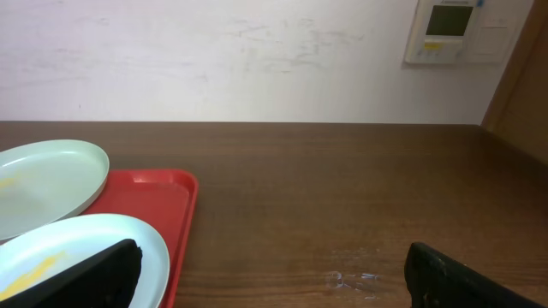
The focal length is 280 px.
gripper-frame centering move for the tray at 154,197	Left 6in and down 6in.
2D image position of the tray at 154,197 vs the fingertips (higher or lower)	Higher.
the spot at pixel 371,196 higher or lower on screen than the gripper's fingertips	Higher.
